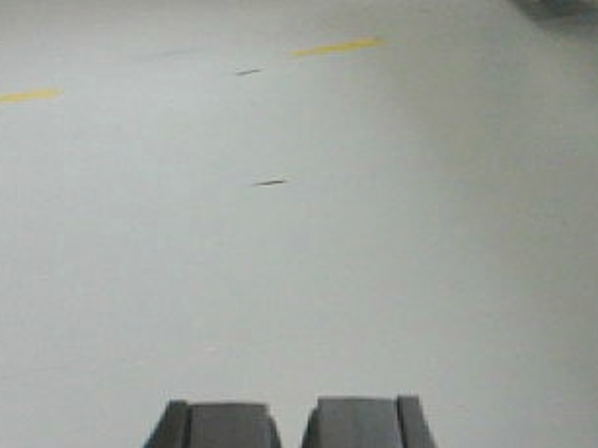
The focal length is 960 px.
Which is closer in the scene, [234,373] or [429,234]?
[234,373]

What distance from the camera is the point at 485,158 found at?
2138 millimetres

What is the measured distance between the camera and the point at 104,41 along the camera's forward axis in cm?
286.4

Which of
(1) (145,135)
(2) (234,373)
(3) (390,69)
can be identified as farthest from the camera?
(3) (390,69)

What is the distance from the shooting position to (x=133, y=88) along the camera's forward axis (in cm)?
257.7

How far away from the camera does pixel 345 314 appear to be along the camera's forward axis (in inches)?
68.17

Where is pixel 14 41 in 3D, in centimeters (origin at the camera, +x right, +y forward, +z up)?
(-85.8, 290.4, 55.1)

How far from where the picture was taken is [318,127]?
2.318 metres

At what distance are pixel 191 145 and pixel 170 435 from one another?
220.8 centimetres

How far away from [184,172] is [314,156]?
0.301 m

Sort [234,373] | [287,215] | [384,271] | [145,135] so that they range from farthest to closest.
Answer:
[145,135]
[287,215]
[384,271]
[234,373]

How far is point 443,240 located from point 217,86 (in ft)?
2.990

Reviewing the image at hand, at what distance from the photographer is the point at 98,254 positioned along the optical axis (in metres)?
1.951

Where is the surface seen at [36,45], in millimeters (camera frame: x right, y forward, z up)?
(-787, 2876, 534)

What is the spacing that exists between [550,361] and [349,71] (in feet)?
3.915

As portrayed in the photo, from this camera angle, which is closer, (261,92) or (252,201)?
(252,201)

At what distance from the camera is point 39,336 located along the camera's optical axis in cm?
174.9

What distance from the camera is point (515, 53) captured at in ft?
8.424

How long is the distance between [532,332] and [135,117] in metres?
1.213

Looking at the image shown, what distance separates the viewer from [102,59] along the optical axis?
2.755 meters

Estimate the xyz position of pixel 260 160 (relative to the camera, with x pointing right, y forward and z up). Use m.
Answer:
(-0.090, 2.213, 0.147)

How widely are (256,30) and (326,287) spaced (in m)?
1.267

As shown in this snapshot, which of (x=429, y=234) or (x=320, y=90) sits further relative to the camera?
(x=320, y=90)
